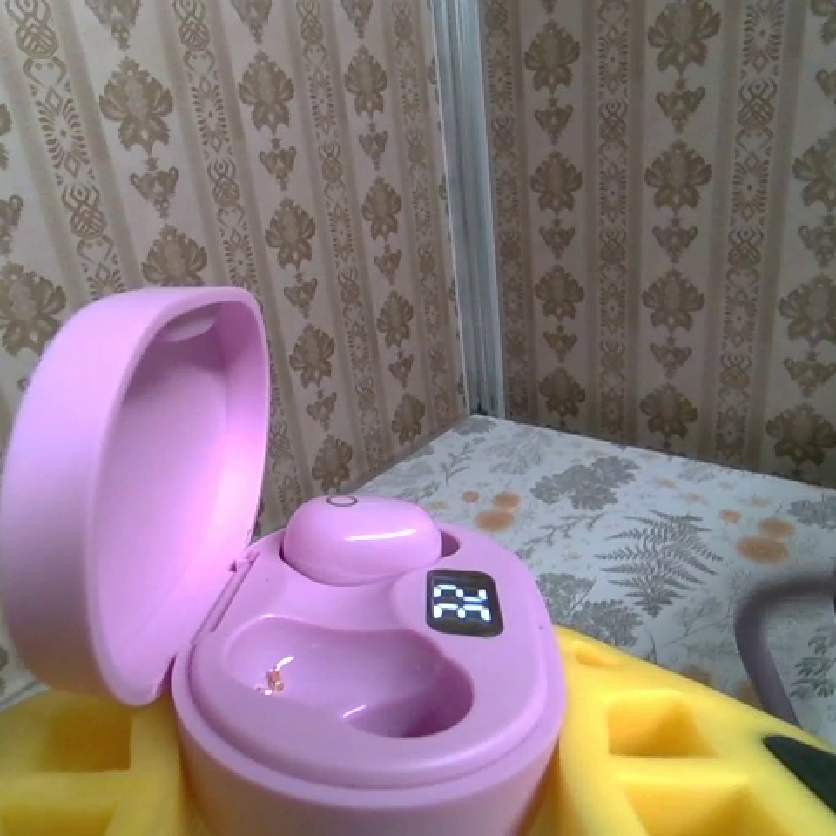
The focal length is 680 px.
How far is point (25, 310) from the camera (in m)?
0.536
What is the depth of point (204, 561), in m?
0.092
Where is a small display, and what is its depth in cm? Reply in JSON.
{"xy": [464, 608], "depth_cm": 7.7}
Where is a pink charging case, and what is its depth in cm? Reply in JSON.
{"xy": [371, 704], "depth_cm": 7.0}
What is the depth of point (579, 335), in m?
0.861
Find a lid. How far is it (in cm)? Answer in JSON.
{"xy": [134, 457], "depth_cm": 8.0}
